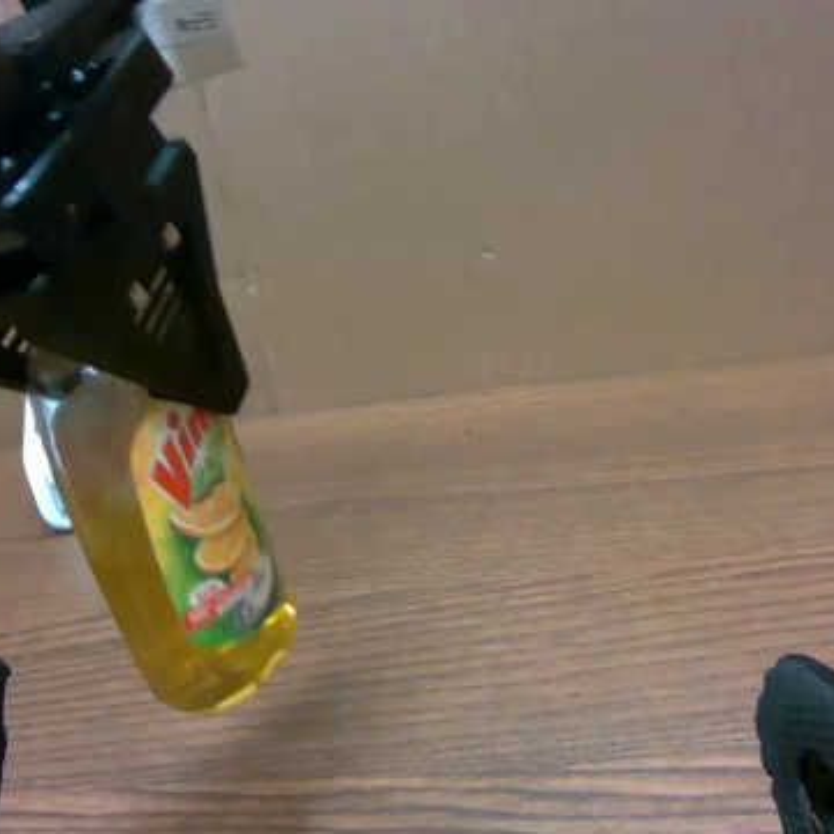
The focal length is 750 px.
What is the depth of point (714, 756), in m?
0.29
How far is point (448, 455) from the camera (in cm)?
54.5
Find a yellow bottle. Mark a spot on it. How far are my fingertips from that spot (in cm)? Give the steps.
Where the fingertips would meet: pixel (399, 690), depth ≈ 9.5 cm
Yellow bottle: pixel (147, 459), depth ≈ 21.5 cm
Ahead = object depth − fingertip depth = 21.5 − 9.5 = 12.0 cm
Right of the fingertips ≈ -7.2 cm
Down from the fingertips ≈ -2.2 cm
Straight-line distance = √(ahead² + right² + down²) = √(12.0² + (-7.2)² + (-2.2)²) = 14.2 cm
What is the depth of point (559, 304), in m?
0.61
